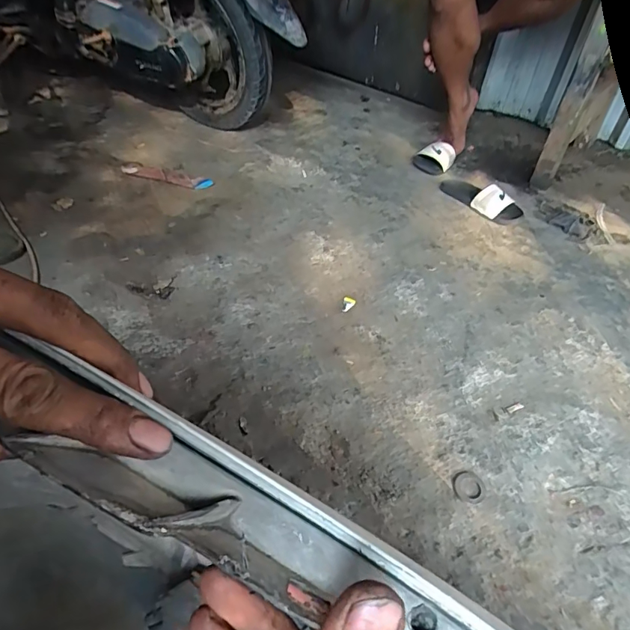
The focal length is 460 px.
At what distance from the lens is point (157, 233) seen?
1118 mm

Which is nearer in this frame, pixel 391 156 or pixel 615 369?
pixel 615 369

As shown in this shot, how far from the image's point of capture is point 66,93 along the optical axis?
5.606 feet

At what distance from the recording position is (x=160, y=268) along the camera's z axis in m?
1.01

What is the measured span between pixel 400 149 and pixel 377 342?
0.87m

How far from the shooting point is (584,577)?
57.4 cm

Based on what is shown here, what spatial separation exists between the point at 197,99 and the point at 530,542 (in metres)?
1.44

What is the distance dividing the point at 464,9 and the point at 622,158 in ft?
2.77

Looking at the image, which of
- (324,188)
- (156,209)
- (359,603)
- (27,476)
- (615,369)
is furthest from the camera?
(324,188)

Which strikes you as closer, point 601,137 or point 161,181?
point 161,181

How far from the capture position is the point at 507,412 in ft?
2.52

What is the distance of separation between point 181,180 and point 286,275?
20.18 inches

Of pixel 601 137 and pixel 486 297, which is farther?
pixel 601 137

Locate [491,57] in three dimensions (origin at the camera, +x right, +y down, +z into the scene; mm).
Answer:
(614, -894, 1609)

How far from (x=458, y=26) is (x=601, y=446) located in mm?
958

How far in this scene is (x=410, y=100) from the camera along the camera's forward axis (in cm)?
182.8

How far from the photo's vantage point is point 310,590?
0.522ft

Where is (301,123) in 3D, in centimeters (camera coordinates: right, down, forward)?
(-4.5, -66.3, 160.1)

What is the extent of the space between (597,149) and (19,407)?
6.207 feet

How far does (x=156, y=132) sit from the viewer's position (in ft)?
4.86

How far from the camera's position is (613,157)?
5.065ft

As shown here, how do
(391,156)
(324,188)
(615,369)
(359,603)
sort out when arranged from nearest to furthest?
1. (359,603)
2. (615,369)
3. (324,188)
4. (391,156)

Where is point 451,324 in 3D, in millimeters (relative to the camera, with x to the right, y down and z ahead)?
(268, 18, 910)
